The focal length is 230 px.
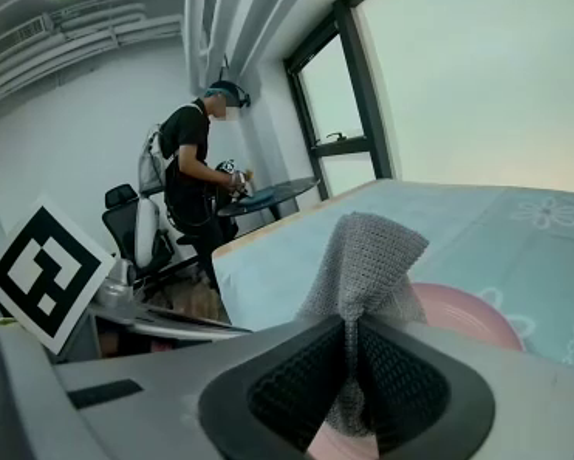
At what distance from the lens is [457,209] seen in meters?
0.489

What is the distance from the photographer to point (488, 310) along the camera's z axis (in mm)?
204

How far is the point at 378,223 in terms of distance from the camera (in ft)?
0.353

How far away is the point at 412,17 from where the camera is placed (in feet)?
2.343

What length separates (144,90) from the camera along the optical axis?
2.395 meters

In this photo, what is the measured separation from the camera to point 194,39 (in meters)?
1.479

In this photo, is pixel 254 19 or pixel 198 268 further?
pixel 198 268

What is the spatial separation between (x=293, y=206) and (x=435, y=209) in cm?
175.1

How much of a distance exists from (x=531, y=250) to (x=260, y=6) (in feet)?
6.377

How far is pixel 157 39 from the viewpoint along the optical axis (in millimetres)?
2246

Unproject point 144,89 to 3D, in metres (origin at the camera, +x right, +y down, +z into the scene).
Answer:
(-1.761, -1.552, 2.388)

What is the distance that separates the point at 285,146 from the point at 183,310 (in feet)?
5.717

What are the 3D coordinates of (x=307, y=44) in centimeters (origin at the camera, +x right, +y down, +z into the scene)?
(8.1, -144.1, 150.7)

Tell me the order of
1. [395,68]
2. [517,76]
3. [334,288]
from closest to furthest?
[334,288] → [517,76] → [395,68]

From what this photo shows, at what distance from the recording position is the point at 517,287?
22.8 centimetres

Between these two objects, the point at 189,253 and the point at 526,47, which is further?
the point at 189,253

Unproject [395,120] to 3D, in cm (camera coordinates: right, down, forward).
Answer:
(59.4, -62.7, 113.2)

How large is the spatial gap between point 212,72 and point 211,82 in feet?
1.030

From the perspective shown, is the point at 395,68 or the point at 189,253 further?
the point at 189,253

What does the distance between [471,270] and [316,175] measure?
6.647 feet

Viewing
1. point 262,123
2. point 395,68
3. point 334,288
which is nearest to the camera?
point 334,288

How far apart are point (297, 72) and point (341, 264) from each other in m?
2.242

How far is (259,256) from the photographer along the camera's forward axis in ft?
2.206
